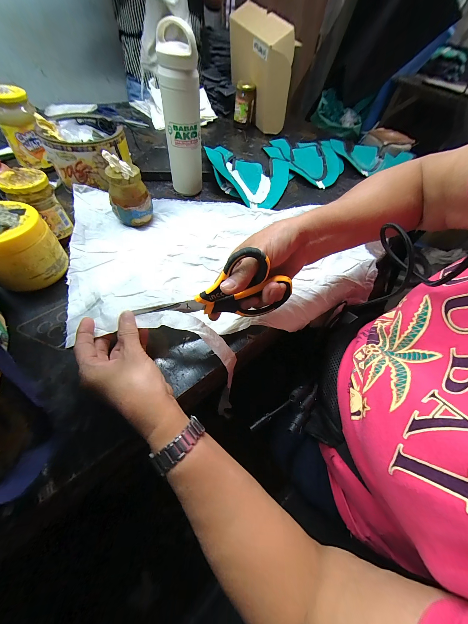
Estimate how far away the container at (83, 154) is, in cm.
47.2
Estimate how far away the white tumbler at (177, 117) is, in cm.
42.9
